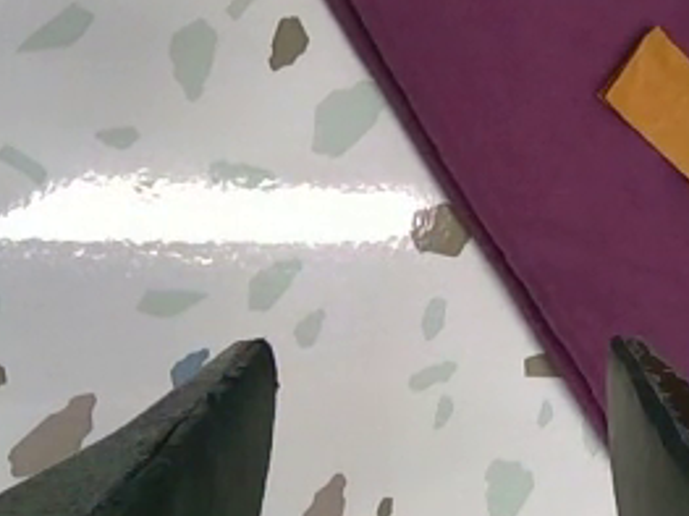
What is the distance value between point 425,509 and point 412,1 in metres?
0.14

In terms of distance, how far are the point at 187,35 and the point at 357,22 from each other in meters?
0.04

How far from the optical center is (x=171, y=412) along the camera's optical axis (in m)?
0.12

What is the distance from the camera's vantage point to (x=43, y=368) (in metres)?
0.23

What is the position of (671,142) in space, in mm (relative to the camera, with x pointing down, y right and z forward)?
(-33, 94, 281)

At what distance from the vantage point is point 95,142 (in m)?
0.22

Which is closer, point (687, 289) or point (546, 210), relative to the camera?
point (546, 210)

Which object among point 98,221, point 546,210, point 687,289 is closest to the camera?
point 98,221

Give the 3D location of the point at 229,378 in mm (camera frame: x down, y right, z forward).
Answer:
(14, -13, 129)

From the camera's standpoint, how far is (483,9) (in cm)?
24.3

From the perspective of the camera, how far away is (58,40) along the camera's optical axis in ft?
0.69

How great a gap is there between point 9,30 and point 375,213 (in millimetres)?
93

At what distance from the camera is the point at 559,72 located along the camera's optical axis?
0.848 ft

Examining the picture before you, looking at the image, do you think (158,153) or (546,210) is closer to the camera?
(158,153)

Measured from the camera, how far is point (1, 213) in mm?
218

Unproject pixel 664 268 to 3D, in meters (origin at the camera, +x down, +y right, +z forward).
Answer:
(0.003, 0.095, 0.296)

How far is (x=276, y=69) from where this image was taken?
9.09 inches

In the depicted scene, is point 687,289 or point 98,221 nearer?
point 98,221

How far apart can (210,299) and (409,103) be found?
65 mm

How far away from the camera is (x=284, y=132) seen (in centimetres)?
23.7

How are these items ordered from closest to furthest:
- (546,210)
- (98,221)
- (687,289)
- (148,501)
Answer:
(148,501) → (98,221) → (546,210) → (687,289)

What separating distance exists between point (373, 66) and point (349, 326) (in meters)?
0.07

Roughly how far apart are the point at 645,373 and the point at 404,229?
14.0cm
